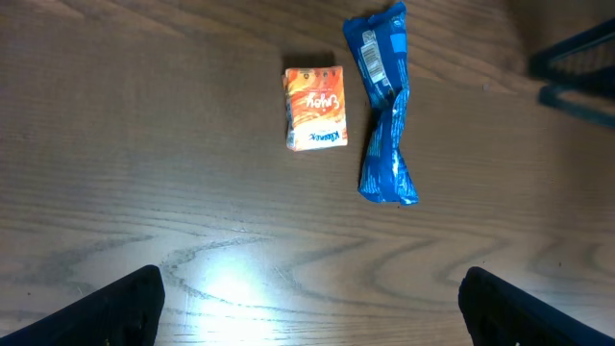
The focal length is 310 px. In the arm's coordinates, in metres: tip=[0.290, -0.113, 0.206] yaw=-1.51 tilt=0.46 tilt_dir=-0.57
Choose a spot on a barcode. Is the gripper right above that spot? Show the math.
Barcode: at (372, 59)
Spot straight below the gripper: (246, 188)
Offset right in the image: about 0.114 m
Offset up in the image: about 0.124 m
Image right, in the arm's axes = (cos(yaw), sin(yaw)) = (cos(-1.51), sin(-1.51)) = (0.061, -0.998)
Image up, in the arm's axes = (-sin(yaw), cos(yaw)) = (0.998, 0.061)
Move = offset right * image right + offset up * image up = 0.114 * (0.061, -0.998) + 0.124 * (0.998, 0.061) = (0.131, -0.106) m
Goal = tip + move = (0.290, -0.113) + (0.131, -0.106) = (0.421, -0.219) m
Length of the move = sqrt(0.131^2 + (-0.106)^2) = 0.169 m
Lined up (within 0.02 m)? 0.169 >= 0.02, so no
